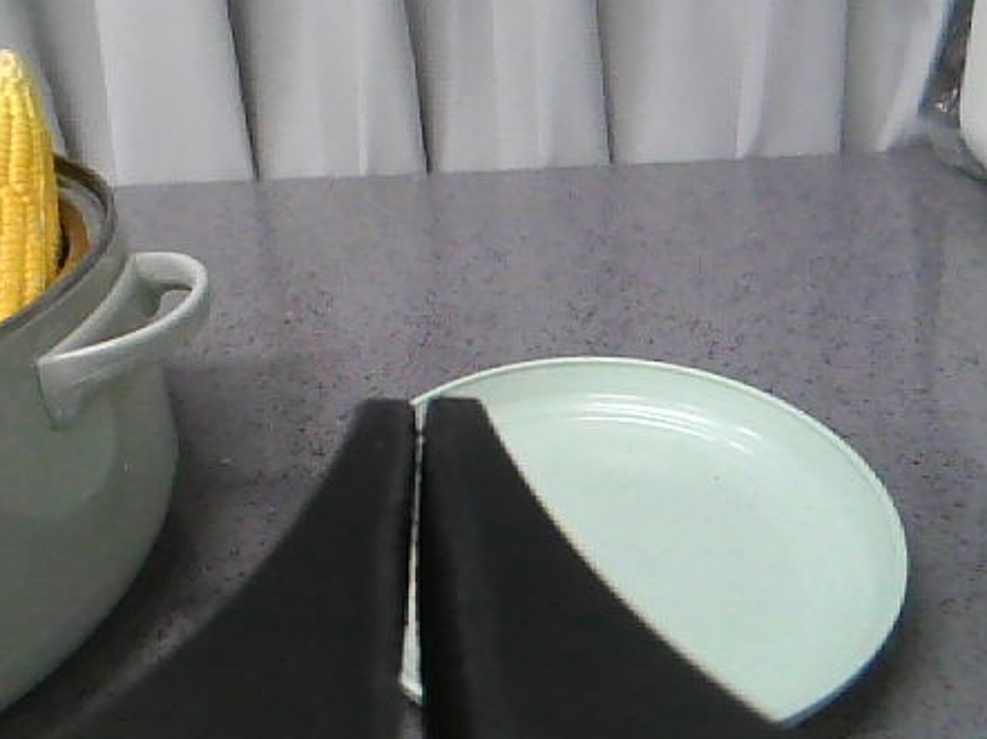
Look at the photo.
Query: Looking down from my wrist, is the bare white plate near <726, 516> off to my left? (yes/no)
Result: No
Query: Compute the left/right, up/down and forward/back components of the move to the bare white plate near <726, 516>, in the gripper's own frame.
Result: 112mm to the right / 180mm down / 234mm forward
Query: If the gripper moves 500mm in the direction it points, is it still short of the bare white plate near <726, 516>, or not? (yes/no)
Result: No
